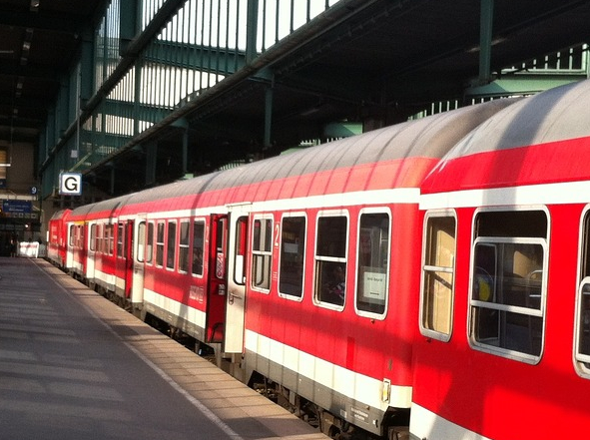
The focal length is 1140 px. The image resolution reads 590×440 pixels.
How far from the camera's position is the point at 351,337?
10855 millimetres

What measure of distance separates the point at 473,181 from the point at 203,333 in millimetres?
12374

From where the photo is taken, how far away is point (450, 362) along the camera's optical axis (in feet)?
27.0

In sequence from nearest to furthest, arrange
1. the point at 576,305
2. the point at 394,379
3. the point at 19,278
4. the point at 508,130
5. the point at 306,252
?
1. the point at 576,305
2. the point at 508,130
3. the point at 394,379
4. the point at 306,252
5. the point at 19,278

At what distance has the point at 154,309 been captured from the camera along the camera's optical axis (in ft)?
85.7

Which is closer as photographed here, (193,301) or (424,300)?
(424,300)

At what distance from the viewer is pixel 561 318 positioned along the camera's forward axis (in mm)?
6573

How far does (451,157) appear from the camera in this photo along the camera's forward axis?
8701mm

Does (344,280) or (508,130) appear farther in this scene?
(344,280)

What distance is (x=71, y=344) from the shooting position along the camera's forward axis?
21.2m

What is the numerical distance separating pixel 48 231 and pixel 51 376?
63.2 metres

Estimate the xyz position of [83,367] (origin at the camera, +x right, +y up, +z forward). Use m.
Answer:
(-3.30, -2.30, 17.55)

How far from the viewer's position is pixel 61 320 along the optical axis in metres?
27.2

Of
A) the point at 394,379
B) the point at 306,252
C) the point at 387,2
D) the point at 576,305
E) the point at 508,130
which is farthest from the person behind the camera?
the point at 387,2

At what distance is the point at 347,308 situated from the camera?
36.4 feet

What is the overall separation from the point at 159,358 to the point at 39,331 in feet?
16.5

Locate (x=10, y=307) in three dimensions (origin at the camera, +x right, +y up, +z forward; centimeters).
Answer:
(-776, -239, 3072)

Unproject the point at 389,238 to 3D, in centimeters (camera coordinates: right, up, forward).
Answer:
(83, -17, 995)

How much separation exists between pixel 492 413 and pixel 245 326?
28.2 feet

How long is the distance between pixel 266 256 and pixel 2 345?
7.57 meters

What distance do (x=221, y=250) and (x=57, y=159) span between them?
6242 cm

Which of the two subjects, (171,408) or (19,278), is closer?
(171,408)

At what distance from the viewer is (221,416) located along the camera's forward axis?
43.4 ft
